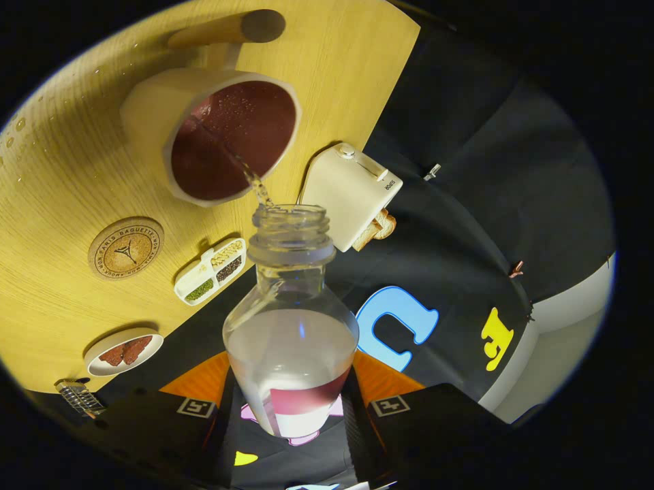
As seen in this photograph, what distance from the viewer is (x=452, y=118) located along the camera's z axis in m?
0.71

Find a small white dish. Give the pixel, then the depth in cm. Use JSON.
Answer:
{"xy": [123, 351], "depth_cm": 21.7}

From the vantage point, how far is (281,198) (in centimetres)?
43.2

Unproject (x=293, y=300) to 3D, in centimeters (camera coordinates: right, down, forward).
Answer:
(-1.3, 2.6, 8.8)

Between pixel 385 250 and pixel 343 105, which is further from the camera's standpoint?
pixel 385 250

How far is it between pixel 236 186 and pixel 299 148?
10.65 inches

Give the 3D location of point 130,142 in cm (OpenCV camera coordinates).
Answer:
(-13.5, -8.9, 9.6)

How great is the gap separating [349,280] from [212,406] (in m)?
0.67

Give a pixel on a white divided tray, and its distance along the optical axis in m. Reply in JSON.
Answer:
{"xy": [210, 269], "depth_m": 0.327}

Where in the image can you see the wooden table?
(58, 177)

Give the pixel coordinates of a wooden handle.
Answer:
(227, 28)

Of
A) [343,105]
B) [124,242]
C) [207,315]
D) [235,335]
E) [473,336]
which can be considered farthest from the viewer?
[473,336]

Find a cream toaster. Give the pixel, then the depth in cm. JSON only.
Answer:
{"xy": [350, 194], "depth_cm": 38.9}

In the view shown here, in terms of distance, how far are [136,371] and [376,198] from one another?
847 millimetres

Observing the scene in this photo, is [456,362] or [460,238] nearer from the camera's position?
[456,362]

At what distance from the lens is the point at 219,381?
81 mm

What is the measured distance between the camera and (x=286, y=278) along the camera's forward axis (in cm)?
8.4

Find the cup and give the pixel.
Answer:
[215, 126]

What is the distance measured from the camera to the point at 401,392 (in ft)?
0.25

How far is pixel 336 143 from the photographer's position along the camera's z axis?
45.6 cm

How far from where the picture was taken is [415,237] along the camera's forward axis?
2.843ft

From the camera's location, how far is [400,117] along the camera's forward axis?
860mm

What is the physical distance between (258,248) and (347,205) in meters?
0.34
